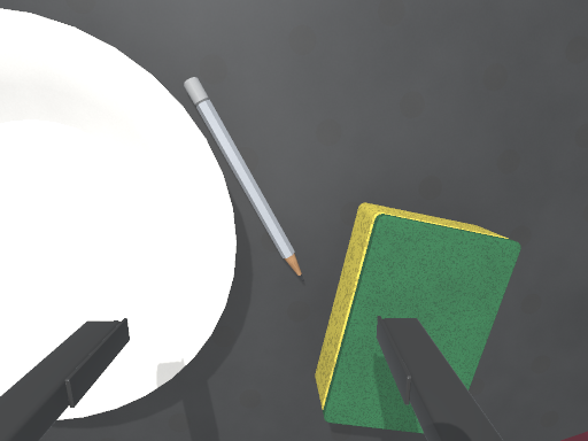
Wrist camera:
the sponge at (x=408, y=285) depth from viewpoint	6 inches
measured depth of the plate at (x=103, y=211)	7 inches
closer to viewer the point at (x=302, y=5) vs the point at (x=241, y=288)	The point at (x=302, y=5)
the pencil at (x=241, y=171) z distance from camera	7 inches
